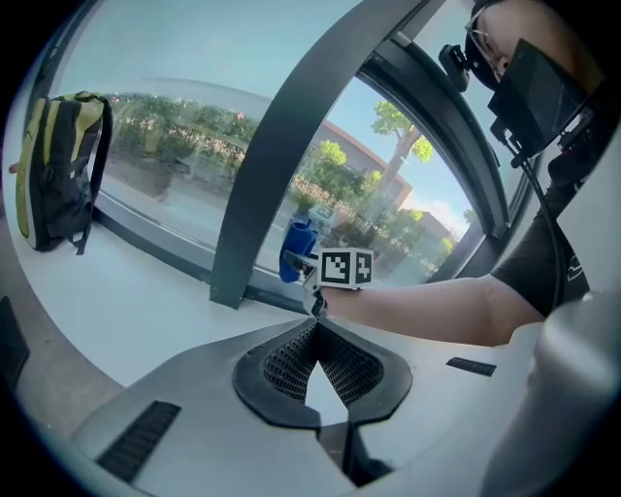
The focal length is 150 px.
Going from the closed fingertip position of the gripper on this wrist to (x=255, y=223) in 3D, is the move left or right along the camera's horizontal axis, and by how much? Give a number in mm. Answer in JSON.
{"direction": "left", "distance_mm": 101}

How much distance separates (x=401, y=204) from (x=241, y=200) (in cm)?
43.7

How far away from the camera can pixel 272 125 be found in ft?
0.529

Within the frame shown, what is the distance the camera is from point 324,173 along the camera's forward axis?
33.0cm

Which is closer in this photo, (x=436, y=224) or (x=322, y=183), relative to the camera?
(x=322, y=183)

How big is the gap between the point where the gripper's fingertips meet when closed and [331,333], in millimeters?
23

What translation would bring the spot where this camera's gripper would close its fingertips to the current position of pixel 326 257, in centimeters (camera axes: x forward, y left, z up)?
(13.7, -1.5, 3.8)

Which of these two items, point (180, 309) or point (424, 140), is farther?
point (424, 140)

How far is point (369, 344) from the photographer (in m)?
0.069

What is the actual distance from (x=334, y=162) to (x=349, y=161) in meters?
0.041

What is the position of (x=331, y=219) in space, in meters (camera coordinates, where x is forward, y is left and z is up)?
(0.402, -0.050, 0.080)

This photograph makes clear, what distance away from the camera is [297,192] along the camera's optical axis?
341 mm

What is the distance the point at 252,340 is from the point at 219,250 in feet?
0.736

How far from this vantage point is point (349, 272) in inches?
8.81

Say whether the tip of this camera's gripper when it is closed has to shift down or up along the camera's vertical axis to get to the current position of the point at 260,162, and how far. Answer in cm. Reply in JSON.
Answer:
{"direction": "up", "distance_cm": 17.5}

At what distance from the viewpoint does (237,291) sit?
29.4 centimetres

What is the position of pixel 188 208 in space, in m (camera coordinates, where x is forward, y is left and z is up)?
(0.335, 0.352, 0.114)

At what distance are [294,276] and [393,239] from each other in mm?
362

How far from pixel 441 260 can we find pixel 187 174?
1.019 meters

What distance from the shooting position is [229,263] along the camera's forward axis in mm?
258

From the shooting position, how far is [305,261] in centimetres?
29.5

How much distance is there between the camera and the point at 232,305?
31.4cm

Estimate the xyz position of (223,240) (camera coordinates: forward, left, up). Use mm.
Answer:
(234, 157, 14)

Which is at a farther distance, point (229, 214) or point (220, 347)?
point (229, 214)

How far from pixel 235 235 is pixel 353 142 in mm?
334

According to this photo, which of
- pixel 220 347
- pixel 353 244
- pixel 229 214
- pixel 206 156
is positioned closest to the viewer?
pixel 220 347

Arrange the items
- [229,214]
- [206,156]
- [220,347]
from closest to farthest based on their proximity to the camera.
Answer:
[220,347] < [229,214] < [206,156]
